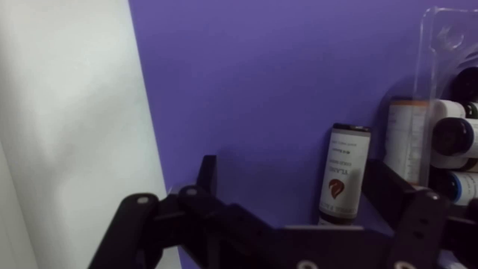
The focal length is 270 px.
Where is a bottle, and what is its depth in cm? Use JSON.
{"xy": [453, 139], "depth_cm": 16.0}
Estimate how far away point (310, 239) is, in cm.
9.0
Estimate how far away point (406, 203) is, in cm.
12.3
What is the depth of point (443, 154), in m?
0.17
